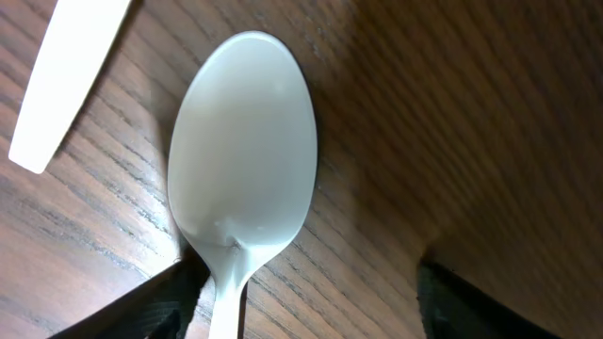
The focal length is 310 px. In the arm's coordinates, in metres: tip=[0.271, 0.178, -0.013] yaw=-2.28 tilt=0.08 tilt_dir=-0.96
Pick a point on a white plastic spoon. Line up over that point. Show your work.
White plastic spoon: at (243, 141)
Spot straight below the gripper: (300, 275)
Gap right in the image: about -0.014 m
Gap up in the image: about 0.044 m
Image right, in the arm's axes = (cos(yaw), sin(yaw)) = (cos(-2.28), sin(-2.28)) = (-0.651, -0.759)
Image up, in the arm's axes = (-sin(yaw), cos(yaw)) = (0.759, -0.651)
Move = gap right * image right + gap up * image up = -0.014 * (-0.651, -0.759) + 0.044 * (0.759, -0.651) = (0.043, -0.018) m
Target = tip + move = (0.271, 0.178) + (0.043, -0.018) = (0.314, 0.160) m
Distance to move = sqrt(0.043^2 + (-0.018)^2) = 0.047 m
Lined up before the move (within 0.02 m)? 0.047 >= 0.02, so no
